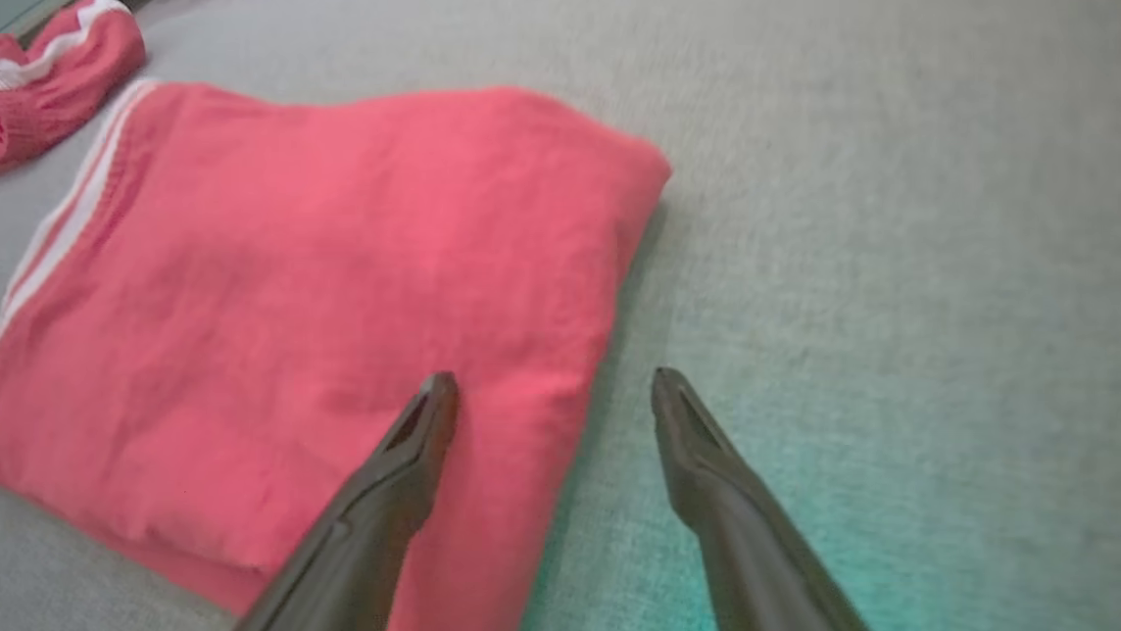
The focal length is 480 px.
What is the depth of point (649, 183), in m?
0.130
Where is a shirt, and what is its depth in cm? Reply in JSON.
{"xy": [310, 278], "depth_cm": 11.2}
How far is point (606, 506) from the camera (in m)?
0.112
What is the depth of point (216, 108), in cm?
15.4
